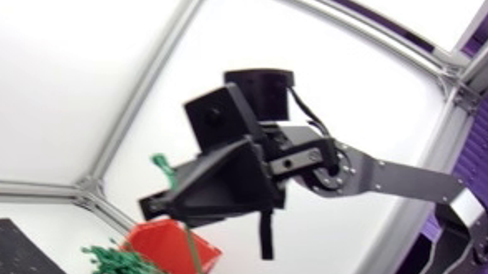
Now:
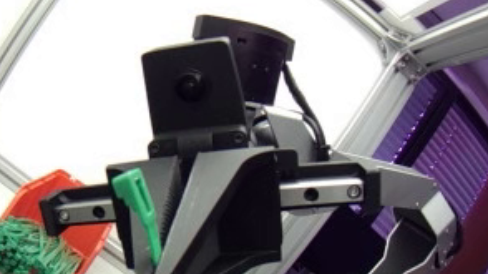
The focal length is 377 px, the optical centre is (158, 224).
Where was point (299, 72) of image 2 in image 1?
[370, 120]
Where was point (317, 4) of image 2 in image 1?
[378, 55]
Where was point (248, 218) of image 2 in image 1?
[256, 186]
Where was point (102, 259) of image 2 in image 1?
out of view
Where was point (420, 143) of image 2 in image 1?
out of view
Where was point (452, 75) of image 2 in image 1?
out of view
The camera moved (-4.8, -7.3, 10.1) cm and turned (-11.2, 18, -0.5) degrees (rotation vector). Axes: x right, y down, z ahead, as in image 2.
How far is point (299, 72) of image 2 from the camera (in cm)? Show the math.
Match in image 1: (370, 120)
Lens distortion: too large to triangulate
Estimated depth ≈ 70.7 cm
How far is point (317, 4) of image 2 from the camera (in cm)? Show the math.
Match in image 1: (378, 55)
Lens distortion: too large to triangulate
Estimated depth ≈ 66.6 cm
